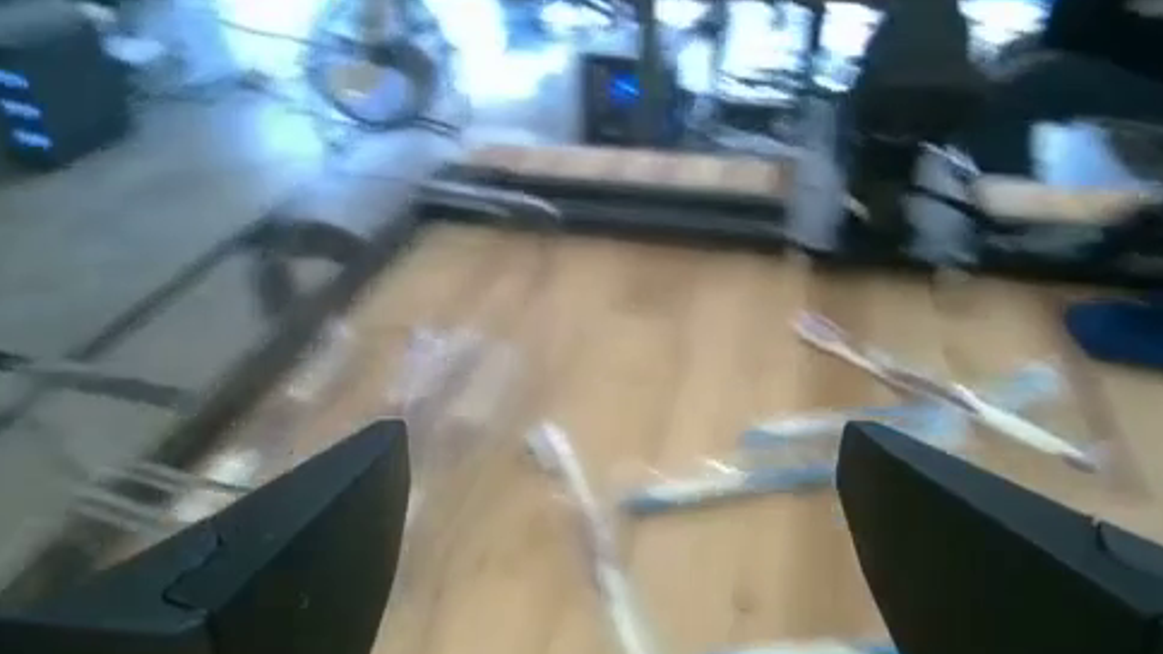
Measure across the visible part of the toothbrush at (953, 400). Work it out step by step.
Actual size ≈ 18.7 cm
Opposite edges: (795, 322), (1095, 470)
Apparent size = √((1095 - 795)² + (470 - 322)²) = 335 px
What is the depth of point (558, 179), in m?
0.713
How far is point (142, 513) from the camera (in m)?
0.381
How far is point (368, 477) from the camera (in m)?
0.086
